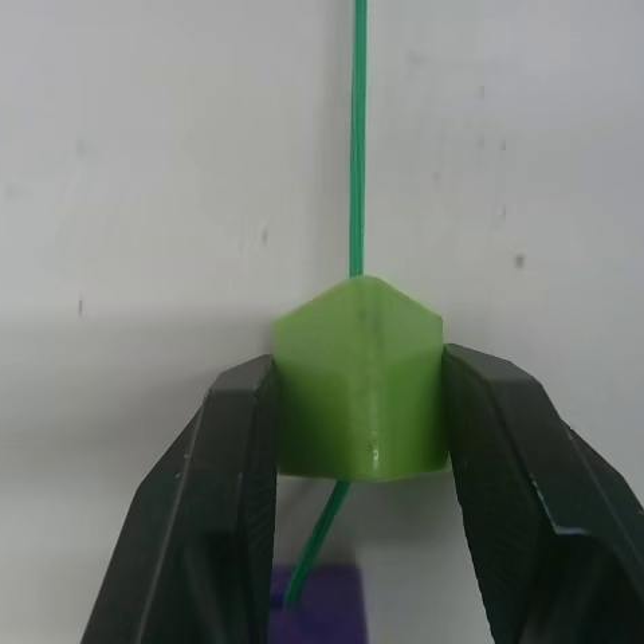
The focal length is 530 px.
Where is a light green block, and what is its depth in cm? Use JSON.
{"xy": [358, 376], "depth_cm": 8.3}
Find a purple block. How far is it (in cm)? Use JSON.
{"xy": [321, 599], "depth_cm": 9.0}
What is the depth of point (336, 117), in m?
0.107
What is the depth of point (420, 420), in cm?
8.7
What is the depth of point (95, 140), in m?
0.111
